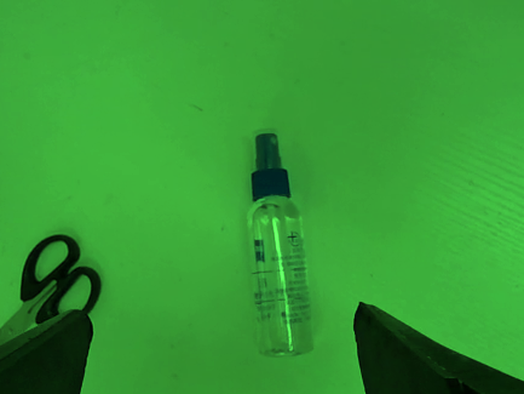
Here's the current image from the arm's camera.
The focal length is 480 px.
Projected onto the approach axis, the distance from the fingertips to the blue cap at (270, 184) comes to 0.126 metres.
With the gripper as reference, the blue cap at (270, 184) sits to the right.
